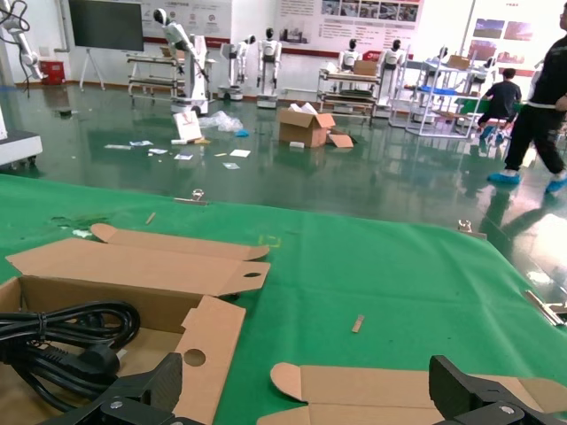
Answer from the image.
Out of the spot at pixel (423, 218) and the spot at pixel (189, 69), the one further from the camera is the spot at pixel (189, 69).
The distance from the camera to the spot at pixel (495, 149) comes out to 4.95 m.
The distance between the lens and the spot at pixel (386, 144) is 4.68 m.
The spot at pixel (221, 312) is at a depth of 0.36 m.
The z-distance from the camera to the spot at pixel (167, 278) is 0.43 m.
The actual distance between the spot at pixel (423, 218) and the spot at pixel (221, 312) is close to 2.68 m.
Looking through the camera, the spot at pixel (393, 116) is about 5.55 m away.
